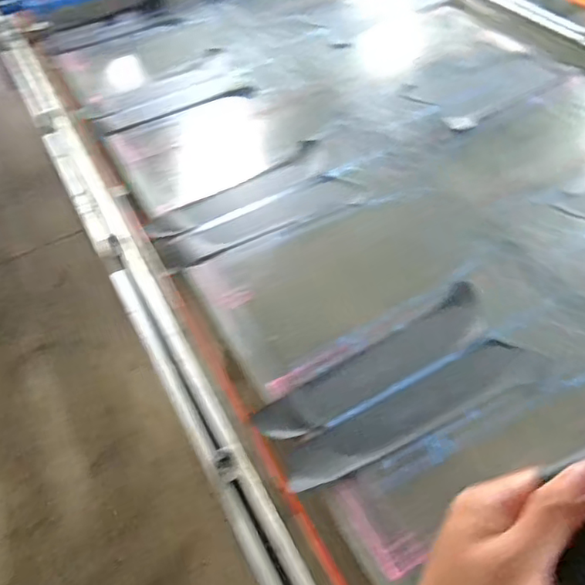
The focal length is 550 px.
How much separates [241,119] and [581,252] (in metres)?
0.81

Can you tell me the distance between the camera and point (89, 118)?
136.2 cm

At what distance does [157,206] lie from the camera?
1.17 metres

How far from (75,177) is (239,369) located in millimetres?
602

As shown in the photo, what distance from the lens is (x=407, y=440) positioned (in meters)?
0.77

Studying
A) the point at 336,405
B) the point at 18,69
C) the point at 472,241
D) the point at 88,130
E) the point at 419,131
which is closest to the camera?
the point at 336,405

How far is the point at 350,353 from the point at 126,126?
87.5 cm

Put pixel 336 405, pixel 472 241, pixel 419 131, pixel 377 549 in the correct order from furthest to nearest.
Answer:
pixel 419 131 → pixel 472 241 → pixel 336 405 → pixel 377 549

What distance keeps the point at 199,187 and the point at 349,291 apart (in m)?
0.42

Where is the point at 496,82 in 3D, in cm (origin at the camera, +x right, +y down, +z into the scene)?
(51.0, -52.6, 137.8)

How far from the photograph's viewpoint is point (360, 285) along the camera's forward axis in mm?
1034

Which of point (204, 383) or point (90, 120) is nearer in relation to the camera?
point (204, 383)

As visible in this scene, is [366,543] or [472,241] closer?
[366,543]

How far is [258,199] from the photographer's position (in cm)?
116.7

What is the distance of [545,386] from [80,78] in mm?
1587

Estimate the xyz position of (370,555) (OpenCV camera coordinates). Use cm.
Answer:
(9.8, 32.9, 69.0)

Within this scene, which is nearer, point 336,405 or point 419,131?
point 336,405

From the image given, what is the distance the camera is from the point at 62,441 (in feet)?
5.29

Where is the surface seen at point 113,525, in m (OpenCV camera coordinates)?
(-0.471, 0.616, 1.454)

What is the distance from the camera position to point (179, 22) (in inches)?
68.03

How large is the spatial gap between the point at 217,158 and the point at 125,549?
101.2 cm

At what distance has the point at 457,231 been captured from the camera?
102.9 cm

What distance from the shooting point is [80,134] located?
1.35m
